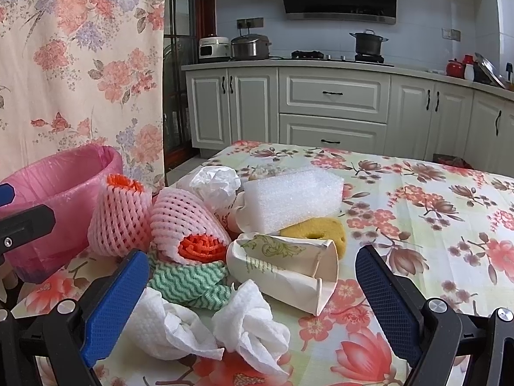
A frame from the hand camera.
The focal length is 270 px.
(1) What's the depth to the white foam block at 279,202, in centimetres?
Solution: About 25.5 cm.
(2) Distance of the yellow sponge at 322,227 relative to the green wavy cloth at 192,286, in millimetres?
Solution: About 141 mm.
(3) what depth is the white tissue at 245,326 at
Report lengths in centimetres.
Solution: About 16.0 cm.
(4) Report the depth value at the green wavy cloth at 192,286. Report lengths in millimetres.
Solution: About 209 mm.
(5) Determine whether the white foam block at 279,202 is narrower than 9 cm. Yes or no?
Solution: Yes.
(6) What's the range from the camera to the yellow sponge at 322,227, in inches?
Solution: About 10.5 in.
